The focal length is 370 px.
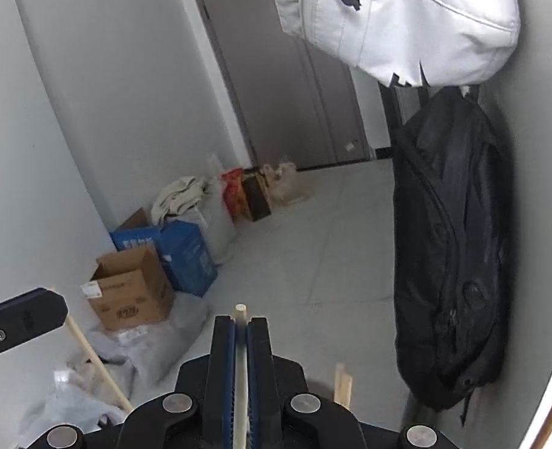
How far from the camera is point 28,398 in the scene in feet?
3.045

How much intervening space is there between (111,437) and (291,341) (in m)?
1.167

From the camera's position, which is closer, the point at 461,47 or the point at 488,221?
the point at 461,47

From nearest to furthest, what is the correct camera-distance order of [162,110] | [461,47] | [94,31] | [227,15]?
[461,47]
[94,31]
[162,110]
[227,15]

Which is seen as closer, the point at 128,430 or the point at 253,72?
the point at 128,430

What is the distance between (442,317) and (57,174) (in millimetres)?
1306

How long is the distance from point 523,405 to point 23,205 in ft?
4.491

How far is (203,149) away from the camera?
2232 mm

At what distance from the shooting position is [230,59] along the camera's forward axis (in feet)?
7.830

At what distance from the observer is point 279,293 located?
1.421m

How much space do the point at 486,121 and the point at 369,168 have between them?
6.513 ft

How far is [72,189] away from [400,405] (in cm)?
130.7

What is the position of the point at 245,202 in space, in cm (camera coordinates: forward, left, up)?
(204.4, 16.7, 12.1)

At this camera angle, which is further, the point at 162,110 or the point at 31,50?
the point at 162,110

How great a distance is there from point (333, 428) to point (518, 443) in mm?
423

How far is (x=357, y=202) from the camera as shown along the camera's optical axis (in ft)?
6.358

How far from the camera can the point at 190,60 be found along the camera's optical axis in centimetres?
219.6

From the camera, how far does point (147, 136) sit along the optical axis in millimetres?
1749

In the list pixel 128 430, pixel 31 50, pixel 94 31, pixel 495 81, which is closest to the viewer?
pixel 128 430

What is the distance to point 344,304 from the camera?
4.146ft

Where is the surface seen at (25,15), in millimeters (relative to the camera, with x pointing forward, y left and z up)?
(1053, 959, 839)

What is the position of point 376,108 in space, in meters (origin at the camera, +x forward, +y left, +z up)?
(2.276, -0.661, 0.741)

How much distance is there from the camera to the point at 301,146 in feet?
8.472
